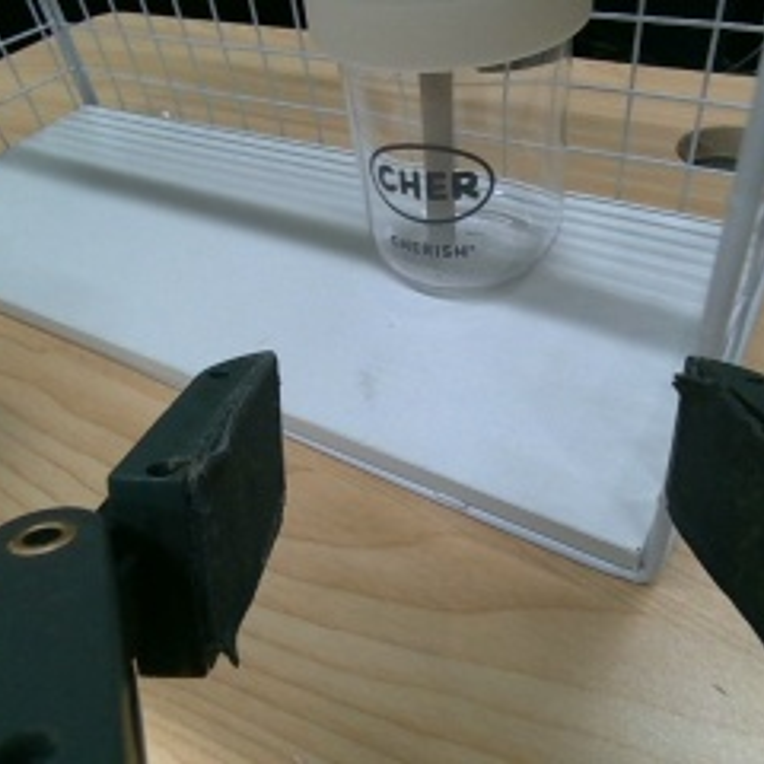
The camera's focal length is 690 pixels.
less depth (the white lid at pixel 412,36 vs the dark logo) = The white lid
width (the dark logo) = 0.023 meters
the dark logo len = 0.039 meters
